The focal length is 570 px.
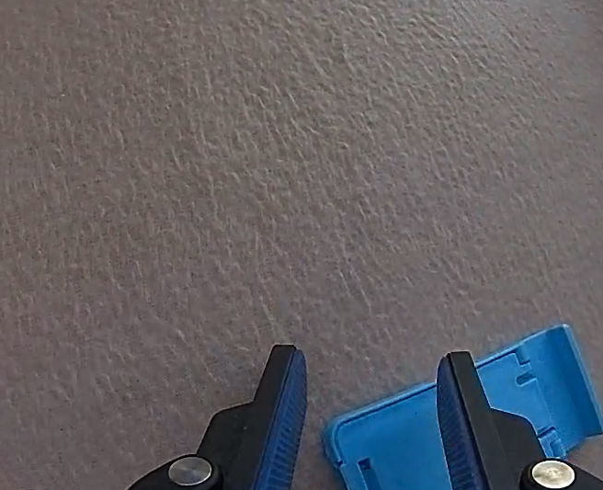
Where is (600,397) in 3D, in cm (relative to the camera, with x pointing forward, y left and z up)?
(15.1, -9.0, -4.8)

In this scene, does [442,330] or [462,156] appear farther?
[462,156]

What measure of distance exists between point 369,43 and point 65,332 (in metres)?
0.122

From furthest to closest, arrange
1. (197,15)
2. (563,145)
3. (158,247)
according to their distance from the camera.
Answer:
(563,145), (197,15), (158,247)

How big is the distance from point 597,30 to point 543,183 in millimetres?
102

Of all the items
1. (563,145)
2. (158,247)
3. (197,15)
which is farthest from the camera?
(563,145)

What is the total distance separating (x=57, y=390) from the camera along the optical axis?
0.111m

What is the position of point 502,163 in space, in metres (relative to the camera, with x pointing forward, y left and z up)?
(0.168, -0.063, 0.026)

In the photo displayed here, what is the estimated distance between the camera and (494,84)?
7.07 inches

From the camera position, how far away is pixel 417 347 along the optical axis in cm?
13.9

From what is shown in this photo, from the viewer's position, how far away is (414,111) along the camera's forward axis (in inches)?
6.46

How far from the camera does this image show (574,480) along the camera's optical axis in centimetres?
7.1

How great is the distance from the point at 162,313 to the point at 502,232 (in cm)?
9.9

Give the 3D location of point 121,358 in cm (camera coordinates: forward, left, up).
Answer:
(11.7, 3.9, -2.5)

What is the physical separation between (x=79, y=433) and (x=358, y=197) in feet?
0.298

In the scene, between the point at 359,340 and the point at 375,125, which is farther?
the point at 375,125

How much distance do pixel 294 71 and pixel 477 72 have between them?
0.066 metres

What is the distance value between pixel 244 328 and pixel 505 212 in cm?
8.7

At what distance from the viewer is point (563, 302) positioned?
6.21 inches

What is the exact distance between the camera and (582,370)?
142mm

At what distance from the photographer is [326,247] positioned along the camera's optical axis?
0.141 metres

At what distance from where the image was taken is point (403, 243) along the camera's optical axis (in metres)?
0.148
